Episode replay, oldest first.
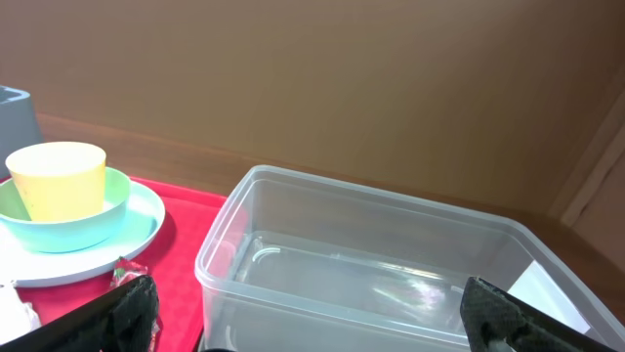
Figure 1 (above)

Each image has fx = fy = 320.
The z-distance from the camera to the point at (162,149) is 0.571 metres.
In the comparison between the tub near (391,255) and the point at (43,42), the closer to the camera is the tub near (391,255).
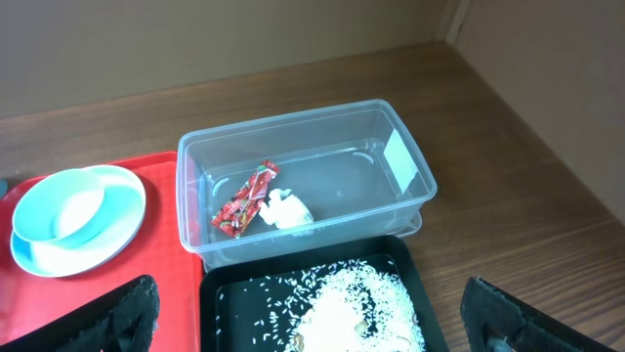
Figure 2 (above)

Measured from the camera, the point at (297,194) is 0.498 metres away.
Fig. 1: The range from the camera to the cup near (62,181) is 0.288 metres.
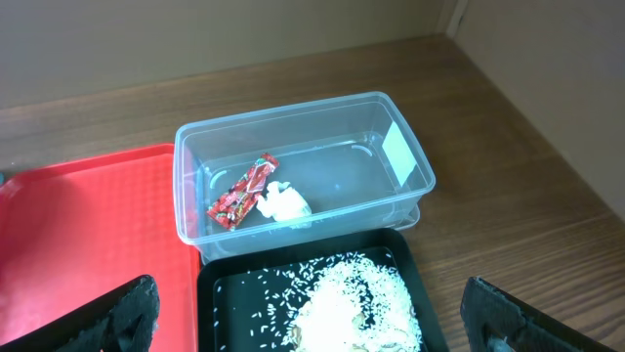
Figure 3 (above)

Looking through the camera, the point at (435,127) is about 0.580 metres away.
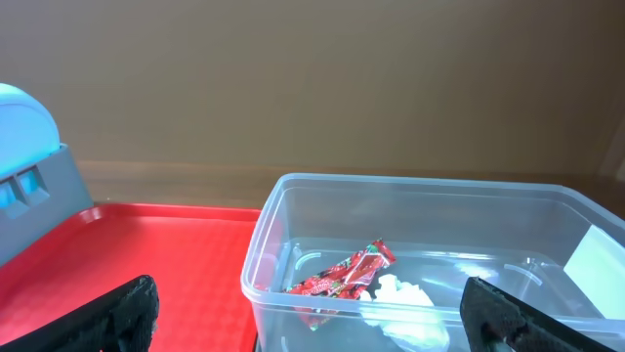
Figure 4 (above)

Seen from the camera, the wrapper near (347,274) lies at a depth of 0.329 metres.
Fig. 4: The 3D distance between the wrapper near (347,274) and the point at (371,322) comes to 0.129 metres.
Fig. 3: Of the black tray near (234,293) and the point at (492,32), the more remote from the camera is the point at (492,32).
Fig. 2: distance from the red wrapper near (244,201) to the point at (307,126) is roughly 0.147 metres
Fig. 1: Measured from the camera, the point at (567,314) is 0.272 metres away.
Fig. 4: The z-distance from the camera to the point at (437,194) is 0.345 metres.
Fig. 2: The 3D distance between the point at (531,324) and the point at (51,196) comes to 0.600 metres.
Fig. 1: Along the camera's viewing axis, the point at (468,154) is 0.605 metres out.
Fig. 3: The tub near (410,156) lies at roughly 0.433 metres from the camera.
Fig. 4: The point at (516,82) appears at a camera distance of 0.537 metres.
